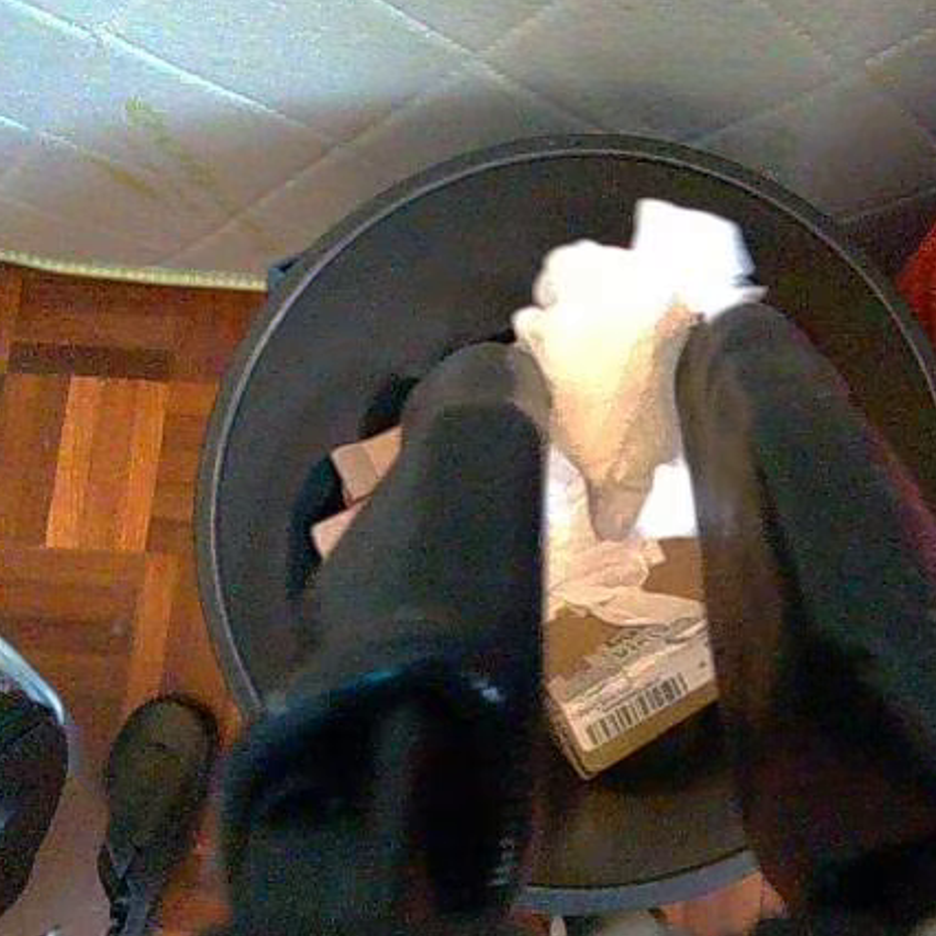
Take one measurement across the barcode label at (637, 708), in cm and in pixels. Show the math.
Actual span ≈ 5.3 cm
Opposite edges: (586, 738), (684, 682)
Apparent span = √((684 − 586)² + (738 − 682)²) = 113 px
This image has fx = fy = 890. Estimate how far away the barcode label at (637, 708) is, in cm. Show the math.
Distance from the camera = focal length × actual span / apparent span = 890 × 5.3 / 113 = 41.7 cm
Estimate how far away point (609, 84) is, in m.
0.36
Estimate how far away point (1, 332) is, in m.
0.63
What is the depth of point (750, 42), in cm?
32.9
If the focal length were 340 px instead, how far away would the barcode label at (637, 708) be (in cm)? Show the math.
Distance from the camera = focal length × actual span / apparent span = 340 × 5.3 / 113 = 15.9 cm
